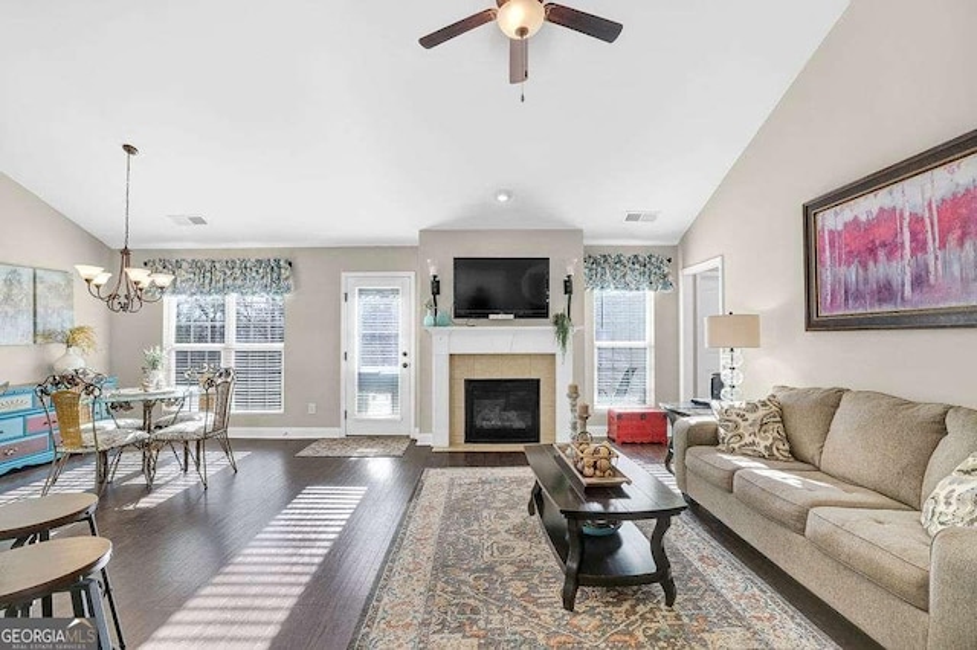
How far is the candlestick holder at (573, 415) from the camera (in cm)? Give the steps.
Edges: (571, 384), (574, 438)
True size: about 37.2 cm
Size in pixels = sqrt((574 - 571)^2 + (438 - 384)^2) = 54 px
Focal length: about 500 px
Depth = focal length * true size / size in pixels = 500 * 37.2 / 54 = 344.4 cm
